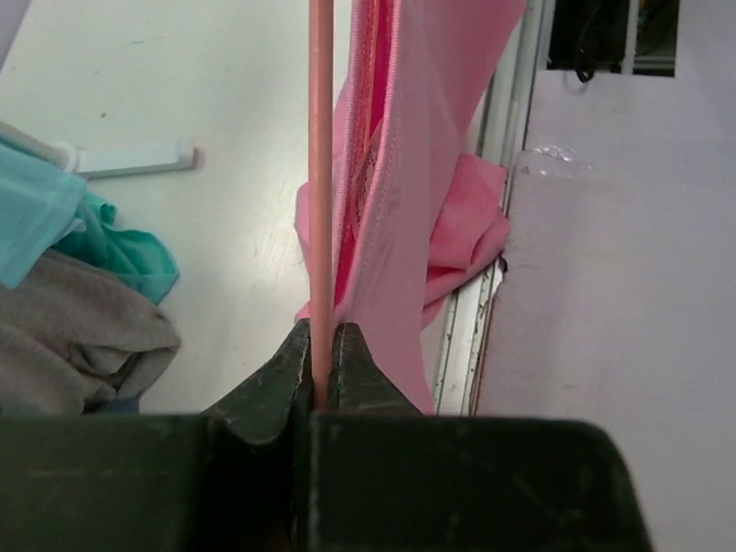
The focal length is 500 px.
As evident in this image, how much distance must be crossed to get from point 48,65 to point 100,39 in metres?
0.09

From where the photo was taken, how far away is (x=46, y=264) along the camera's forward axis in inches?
16.55

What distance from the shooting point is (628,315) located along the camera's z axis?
431mm

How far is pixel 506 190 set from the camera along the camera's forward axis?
483mm

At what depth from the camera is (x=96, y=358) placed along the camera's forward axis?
442 mm

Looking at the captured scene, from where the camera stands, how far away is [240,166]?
0.56 m

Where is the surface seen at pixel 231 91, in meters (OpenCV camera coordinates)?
(-0.165, -0.223, 0.594)

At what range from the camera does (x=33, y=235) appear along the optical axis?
1.030 ft

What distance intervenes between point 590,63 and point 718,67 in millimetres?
112

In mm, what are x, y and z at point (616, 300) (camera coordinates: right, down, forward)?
(216, 21, 436)

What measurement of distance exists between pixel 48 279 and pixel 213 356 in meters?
0.17

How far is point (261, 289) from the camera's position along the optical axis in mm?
515

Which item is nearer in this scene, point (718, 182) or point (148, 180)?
point (718, 182)

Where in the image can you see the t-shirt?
[428, 159]

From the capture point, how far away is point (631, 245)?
44.5 cm

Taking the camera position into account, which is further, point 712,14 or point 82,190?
point 712,14

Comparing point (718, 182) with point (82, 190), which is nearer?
point (82, 190)

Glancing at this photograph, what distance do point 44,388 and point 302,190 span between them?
300 millimetres
